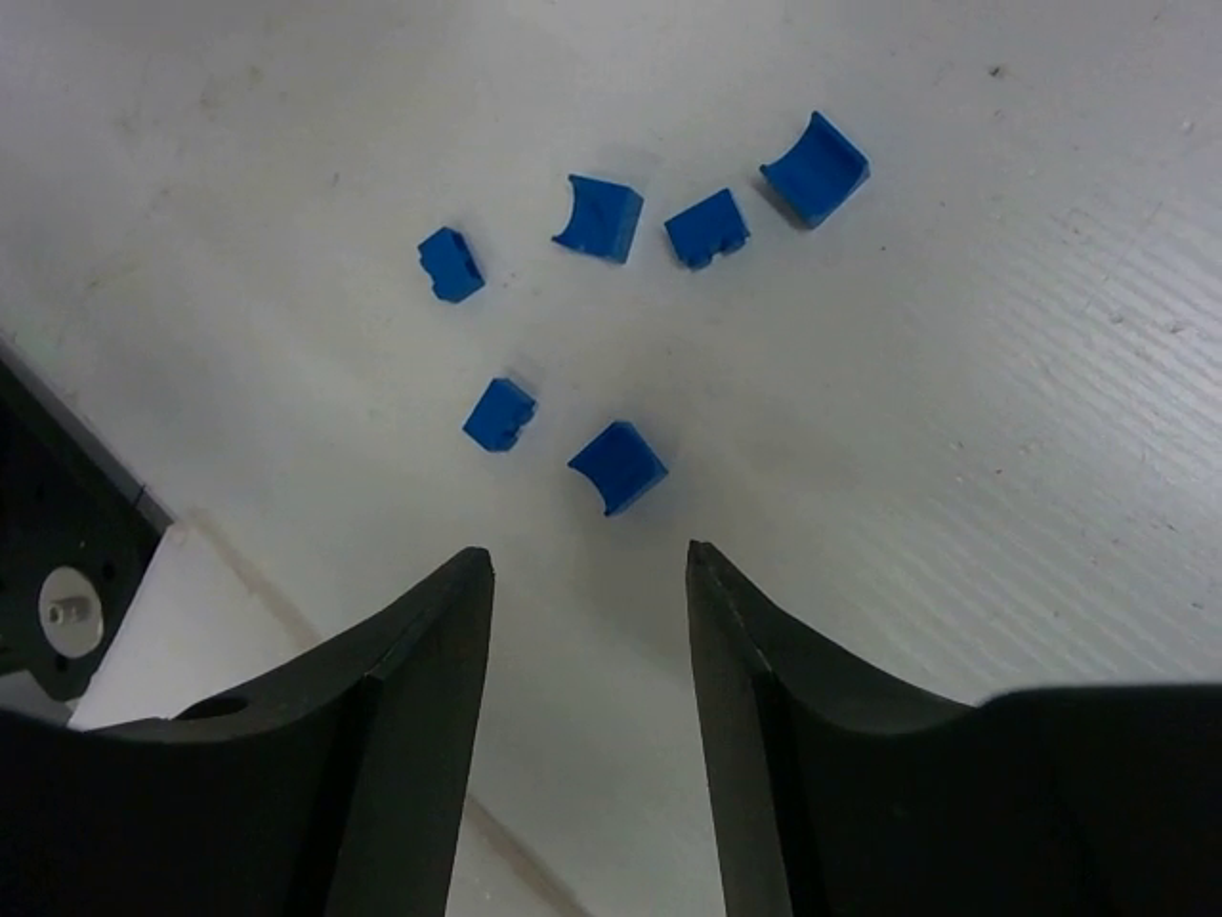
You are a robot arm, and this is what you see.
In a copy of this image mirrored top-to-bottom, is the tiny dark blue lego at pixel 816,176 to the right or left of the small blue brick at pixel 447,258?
Right.
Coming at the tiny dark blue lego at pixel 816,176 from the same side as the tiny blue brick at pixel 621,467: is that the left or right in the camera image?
Left.
